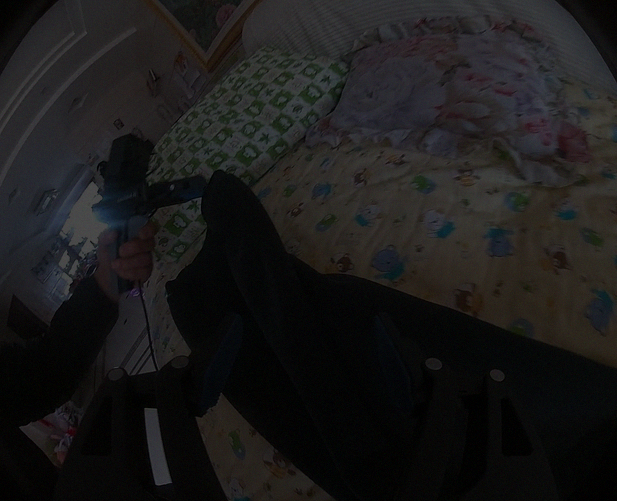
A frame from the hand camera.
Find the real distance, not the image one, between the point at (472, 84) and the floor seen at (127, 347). 330.4 cm
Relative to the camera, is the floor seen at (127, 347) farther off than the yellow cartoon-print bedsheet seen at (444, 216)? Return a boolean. true
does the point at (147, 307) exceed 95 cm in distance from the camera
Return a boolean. false
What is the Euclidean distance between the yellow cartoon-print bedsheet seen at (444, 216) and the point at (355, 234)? 8.9 cm
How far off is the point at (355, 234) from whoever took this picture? 23.4 cm
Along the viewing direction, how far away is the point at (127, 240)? 20.9 cm
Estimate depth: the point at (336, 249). 23.7 cm
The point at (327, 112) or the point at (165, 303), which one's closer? the point at (165, 303)
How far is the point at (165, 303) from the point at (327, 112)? 48.7 cm
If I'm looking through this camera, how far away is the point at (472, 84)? 17.3 cm
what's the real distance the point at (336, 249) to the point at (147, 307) 42.0 cm
